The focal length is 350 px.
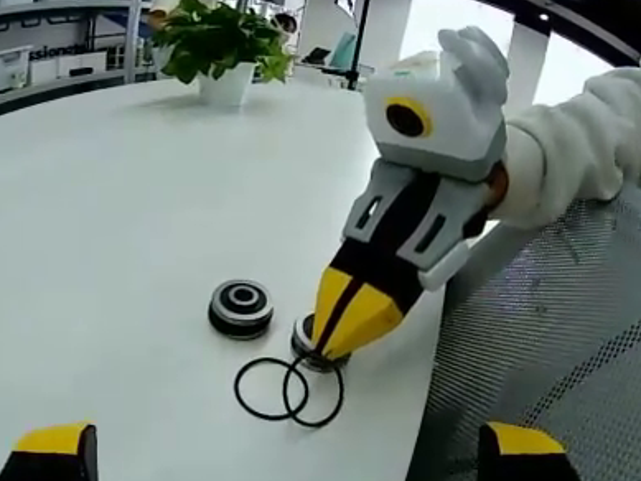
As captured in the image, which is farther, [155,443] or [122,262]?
[122,262]

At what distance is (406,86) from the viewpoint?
16.2 cm

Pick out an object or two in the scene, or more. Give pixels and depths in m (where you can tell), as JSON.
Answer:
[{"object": "mesh chair", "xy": [572, 415]}, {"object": "potted plant", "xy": [211, 35], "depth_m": 0.717}, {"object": "metal wheel", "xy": [239, 305], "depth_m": 0.219}]

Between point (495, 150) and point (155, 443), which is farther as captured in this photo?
point (495, 150)

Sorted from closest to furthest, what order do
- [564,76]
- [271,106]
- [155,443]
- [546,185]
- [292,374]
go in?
[155,443] < [292,374] < [546,185] < [271,106] < [564,76]

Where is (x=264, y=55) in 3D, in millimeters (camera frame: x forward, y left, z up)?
(788, 134, 472)

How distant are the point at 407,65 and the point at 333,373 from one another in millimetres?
191

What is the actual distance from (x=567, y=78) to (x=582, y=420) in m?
6.133

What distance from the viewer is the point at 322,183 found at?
1.606ft

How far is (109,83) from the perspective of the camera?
224.1cm

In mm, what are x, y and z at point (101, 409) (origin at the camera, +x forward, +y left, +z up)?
(149, 122, -92)

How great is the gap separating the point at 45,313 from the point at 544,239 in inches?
16.71

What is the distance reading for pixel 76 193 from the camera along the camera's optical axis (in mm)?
343

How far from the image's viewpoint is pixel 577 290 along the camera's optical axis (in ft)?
0.686

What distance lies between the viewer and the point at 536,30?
3.983 metres

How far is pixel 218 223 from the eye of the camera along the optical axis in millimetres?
343

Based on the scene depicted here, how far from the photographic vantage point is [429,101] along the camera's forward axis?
6.30 inches

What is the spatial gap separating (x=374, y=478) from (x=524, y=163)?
23.4 cm
